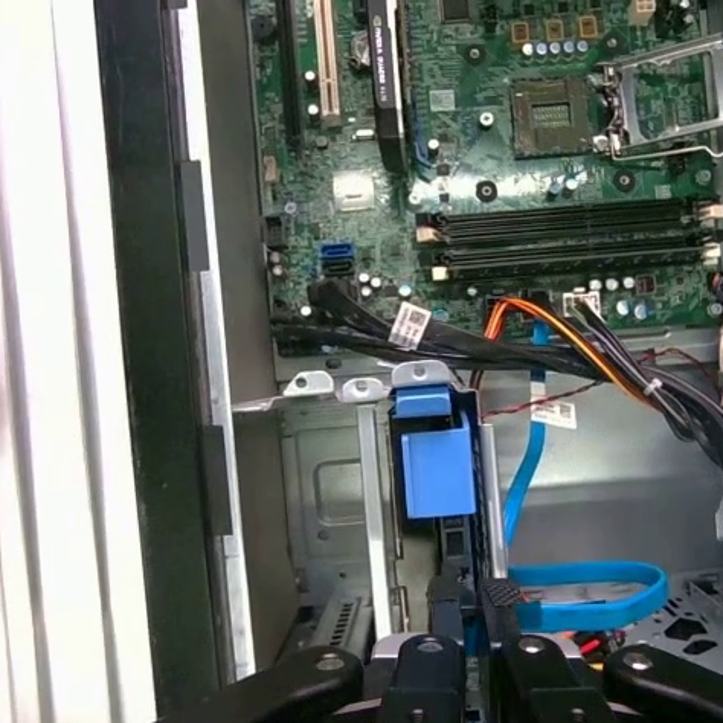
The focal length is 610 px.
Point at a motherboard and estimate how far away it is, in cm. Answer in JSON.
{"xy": [443, 174], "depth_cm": 32.6}
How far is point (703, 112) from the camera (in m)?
0.325
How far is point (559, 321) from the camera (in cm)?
28.0
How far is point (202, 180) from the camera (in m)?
0.174
